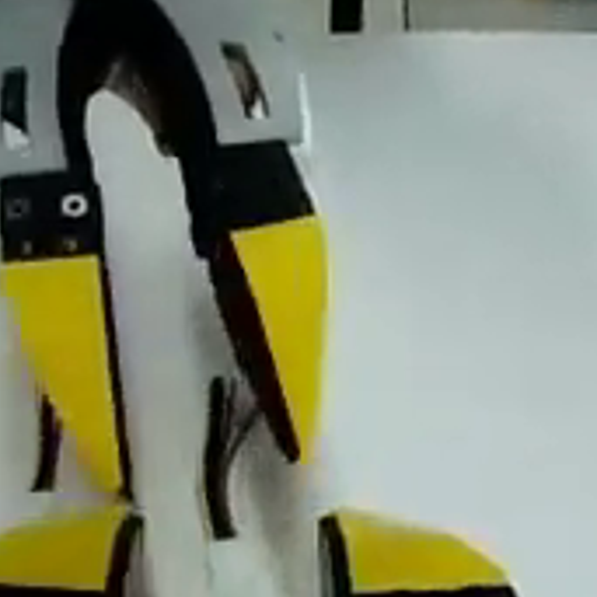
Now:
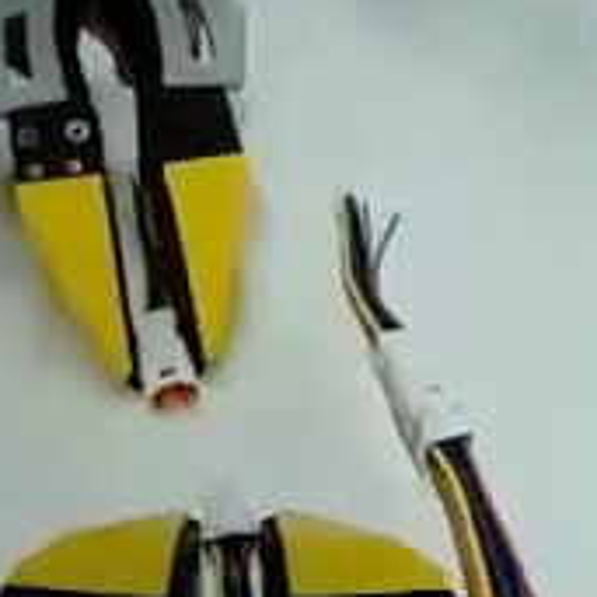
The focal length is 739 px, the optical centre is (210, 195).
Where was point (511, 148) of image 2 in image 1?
[407, 303]
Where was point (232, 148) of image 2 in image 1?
moved
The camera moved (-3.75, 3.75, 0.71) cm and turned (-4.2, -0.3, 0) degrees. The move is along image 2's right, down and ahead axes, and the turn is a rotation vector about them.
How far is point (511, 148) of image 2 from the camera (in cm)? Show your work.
In image 1: (407, 303)
Lens distortion: too large to triangulate
Estimated depth ≈ 25.6 cm
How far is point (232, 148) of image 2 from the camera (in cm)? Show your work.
In image 1: it moved, so can't triangulate
Estimated depth ≈ 17.8 cm
